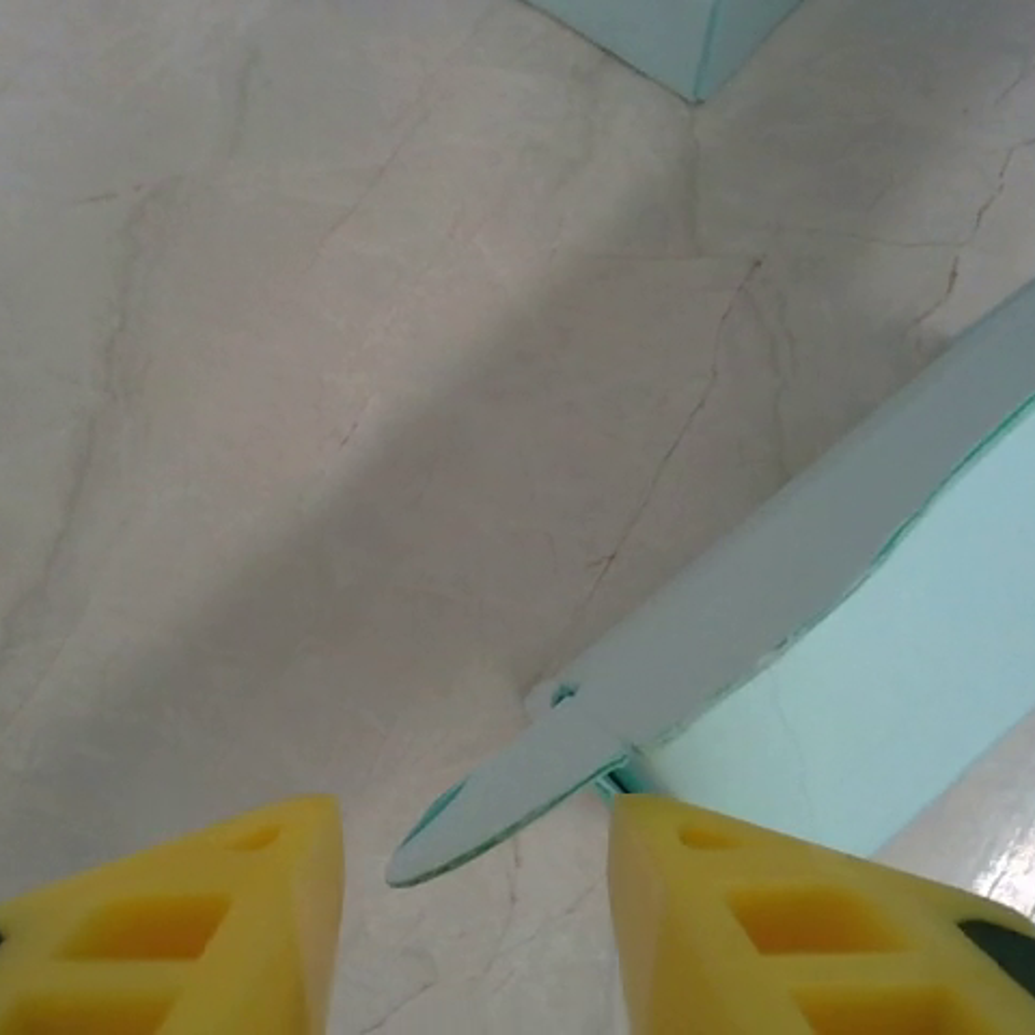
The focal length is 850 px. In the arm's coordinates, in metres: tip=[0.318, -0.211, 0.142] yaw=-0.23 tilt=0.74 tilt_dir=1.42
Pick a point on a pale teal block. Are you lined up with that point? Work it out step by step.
Pale teal block: pixel (688, 44)
Spot straight below the gripper: (510, 798)
Offset right in the picture ≈ 0.056 m
Offset up in the picture ≈ 0.201 m
Picture right, in the arm's axes = (cos(yaw), sin(yaw)) = (cos(-0.23), sin(-0.23)) = (0.974, -0.228)
Picture up, in the arm's axes = (-sin(yaw), cos(yaw)) = (0.228, 0.974)
Move = offset right · picture right + offset up · picture up = 0.056 · (0.974, -0.228) + 0.201 · (0.228, 0.974) = (0.100, 0.183) m
Target = tip + move = (0.318, -0.211) + (0.100, 0.183) = (0.418, -0.028) m
Length of the move = √(0.100² + 0.183²) = 0.209 m
Lined up (within 0.02 m)? 0.209 ≥ 0.02, so no
